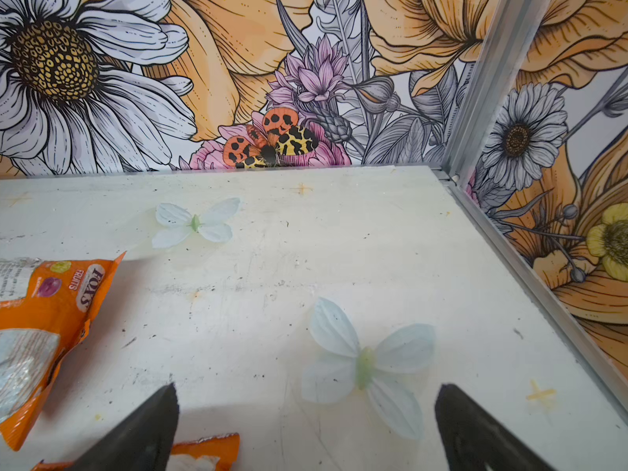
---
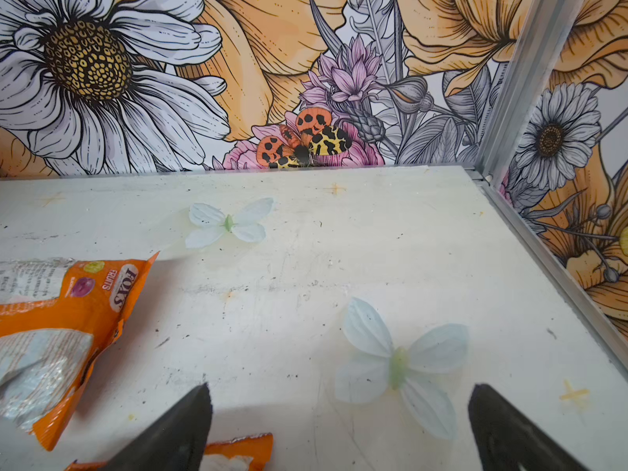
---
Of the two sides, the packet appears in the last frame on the left.
